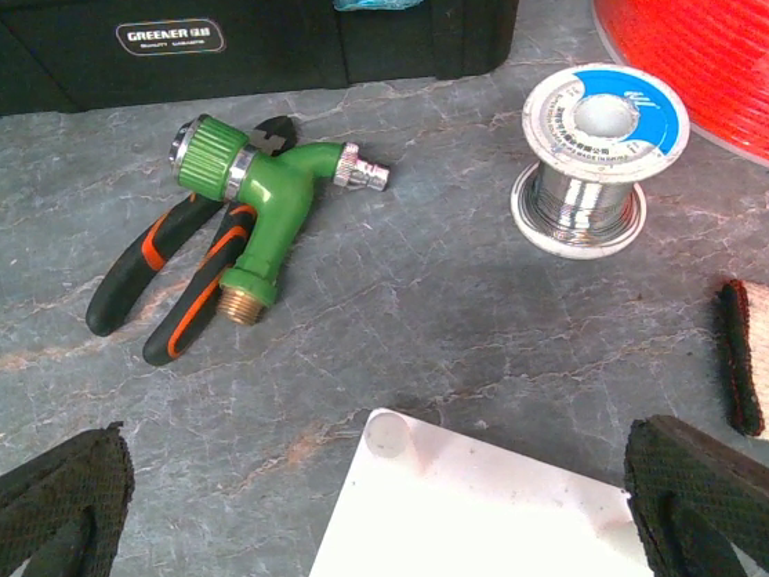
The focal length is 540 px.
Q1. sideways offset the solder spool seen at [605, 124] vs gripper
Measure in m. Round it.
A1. right by 0.10m

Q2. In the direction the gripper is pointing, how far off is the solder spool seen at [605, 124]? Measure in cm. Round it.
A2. 15cm

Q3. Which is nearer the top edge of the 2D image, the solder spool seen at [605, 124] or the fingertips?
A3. the solder spool seen at [605, 124]

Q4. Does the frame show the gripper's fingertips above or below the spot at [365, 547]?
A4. above

